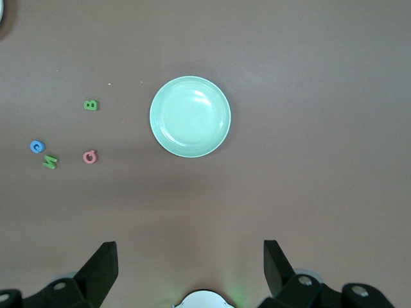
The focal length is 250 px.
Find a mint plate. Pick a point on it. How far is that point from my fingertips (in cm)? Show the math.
Where the fingertips would meet: at (190, 245), depth ~ 16.4 cm
Mint plate: at (189, 115), depth ~ 62.6 cm
Ahead = object depth - fingertip depth = 62.6 - 16.4 = 46.2 cm
Right of the fingertips ~ -3.3 cm
Down from the fingertips ~ -15.8 cm
Distance = sqrt(ahead**2 + right**2 + down**2) = sqrt(46.2**2 + (-3.3)**2 + (-15.8)**2) = 48.9 cm
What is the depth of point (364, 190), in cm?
65.9
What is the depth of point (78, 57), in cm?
60.8
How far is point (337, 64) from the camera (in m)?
0.600
